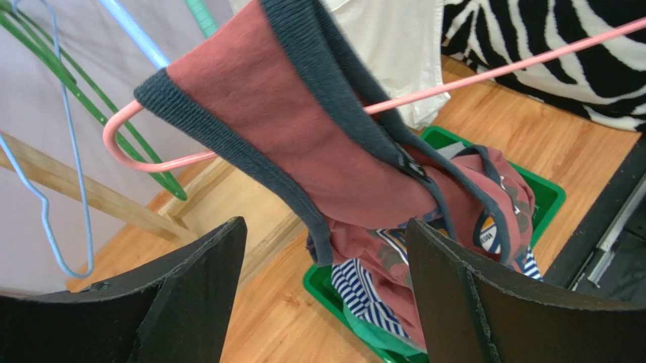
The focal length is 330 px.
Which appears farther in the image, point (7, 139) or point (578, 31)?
point (578, 31)

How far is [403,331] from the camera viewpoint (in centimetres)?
38.7

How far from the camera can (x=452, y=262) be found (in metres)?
0.094

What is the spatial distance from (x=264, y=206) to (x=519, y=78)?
1.850 ft

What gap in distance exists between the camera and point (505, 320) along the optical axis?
0.217 ft

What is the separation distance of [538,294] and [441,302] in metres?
0.039

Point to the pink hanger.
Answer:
(493,70)

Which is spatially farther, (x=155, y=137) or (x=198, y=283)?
(x=155, y=137)

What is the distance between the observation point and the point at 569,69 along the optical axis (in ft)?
1.830

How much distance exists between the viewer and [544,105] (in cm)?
63.6

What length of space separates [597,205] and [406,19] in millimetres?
440

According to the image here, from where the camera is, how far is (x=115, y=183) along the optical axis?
67.3 cm

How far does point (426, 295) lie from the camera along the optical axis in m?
0.117

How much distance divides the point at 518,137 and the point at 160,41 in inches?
27.02

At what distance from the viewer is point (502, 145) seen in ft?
2.033

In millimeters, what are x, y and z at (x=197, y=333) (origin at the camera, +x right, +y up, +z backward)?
(-37, -43, -93)

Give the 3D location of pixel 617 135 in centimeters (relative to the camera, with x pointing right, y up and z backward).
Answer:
(51.7, 8.7, -57.7)

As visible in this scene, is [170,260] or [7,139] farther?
[7,139]
